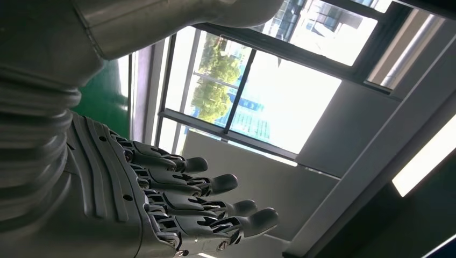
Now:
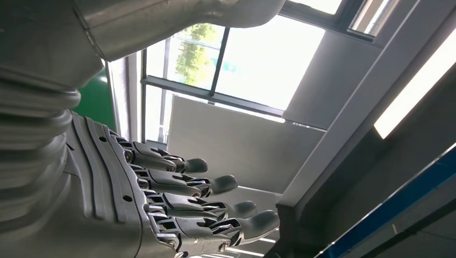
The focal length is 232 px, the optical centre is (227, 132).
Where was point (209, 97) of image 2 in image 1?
[223, 134]
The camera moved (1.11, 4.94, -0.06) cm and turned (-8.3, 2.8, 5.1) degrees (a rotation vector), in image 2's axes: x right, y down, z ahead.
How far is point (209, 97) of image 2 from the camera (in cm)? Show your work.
Same point in image 1: (223, 134)
Lens distortion: small
With the camera's turn undone = (223, 134) rotated by (8.3, -2.8, -5.1) degrees = (210, 101)
Shift in y = 101 - 97 = 4 px, too small to triangulate
Depth by eye: about 273.4 cm
